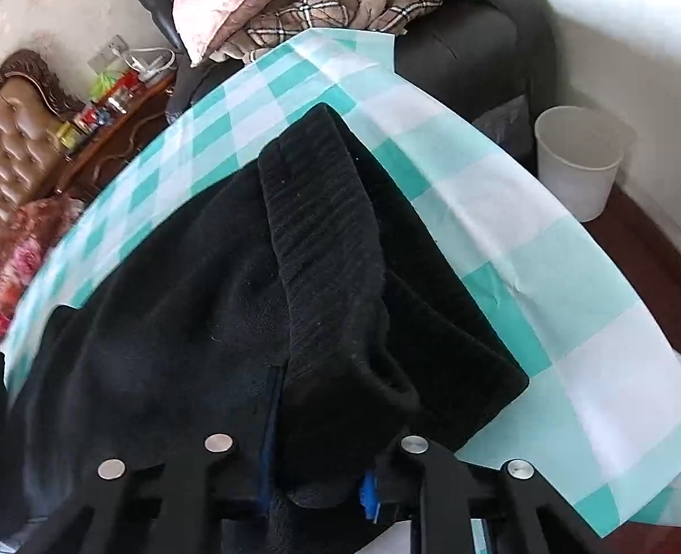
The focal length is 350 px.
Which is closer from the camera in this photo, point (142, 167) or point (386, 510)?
point (386, 510)

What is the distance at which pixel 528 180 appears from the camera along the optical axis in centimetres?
16.4

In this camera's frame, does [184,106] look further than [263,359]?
Yes

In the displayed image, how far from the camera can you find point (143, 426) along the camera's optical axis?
168 mm

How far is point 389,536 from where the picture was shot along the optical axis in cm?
11.4

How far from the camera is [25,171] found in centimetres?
104.5

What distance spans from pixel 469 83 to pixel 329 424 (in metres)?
0.716

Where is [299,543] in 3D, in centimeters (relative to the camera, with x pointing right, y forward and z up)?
(-1.5, 11.3, -10.9)

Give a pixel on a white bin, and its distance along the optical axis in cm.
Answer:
[580,159], 72.2 cm

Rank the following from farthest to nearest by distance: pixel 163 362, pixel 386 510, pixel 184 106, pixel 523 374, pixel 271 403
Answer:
1. pixel 184 106
2. pixel 163 362
3. pixel 523 374
4. pixel 271 403
5. pixel 386 510

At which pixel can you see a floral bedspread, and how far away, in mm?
(16,261), 834 mm

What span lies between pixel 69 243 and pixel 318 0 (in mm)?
639

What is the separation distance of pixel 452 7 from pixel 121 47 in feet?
4.110

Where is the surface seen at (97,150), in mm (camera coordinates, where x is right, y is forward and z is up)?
(-777, 885, 426)

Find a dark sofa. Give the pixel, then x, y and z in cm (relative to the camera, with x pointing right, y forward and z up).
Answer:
(481, 46), at (29.4, 55.7, 46.6)

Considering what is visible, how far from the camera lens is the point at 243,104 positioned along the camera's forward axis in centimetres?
36.5

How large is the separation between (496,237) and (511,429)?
0.087 metres

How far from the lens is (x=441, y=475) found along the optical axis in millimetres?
68

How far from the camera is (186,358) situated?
0.580 feet

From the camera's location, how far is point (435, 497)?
0.200 ft
